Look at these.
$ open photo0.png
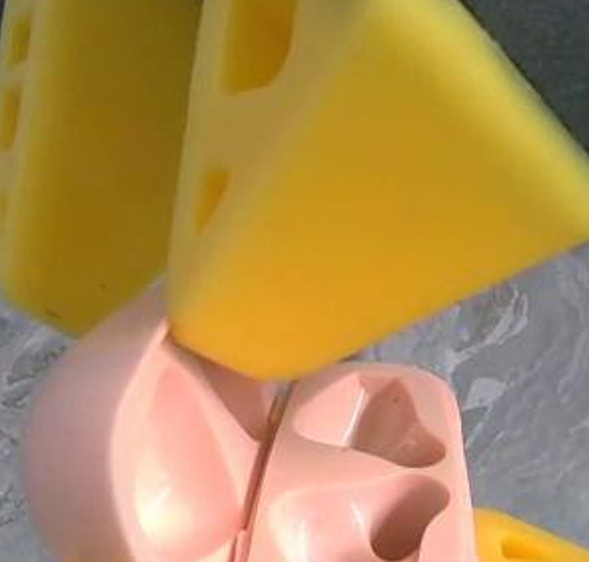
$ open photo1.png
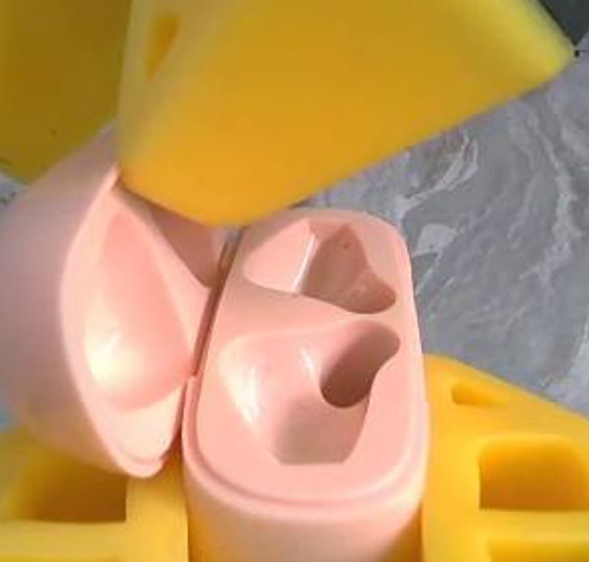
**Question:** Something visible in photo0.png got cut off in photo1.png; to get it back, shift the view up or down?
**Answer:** Up.

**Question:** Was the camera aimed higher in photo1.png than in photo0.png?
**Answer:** No.

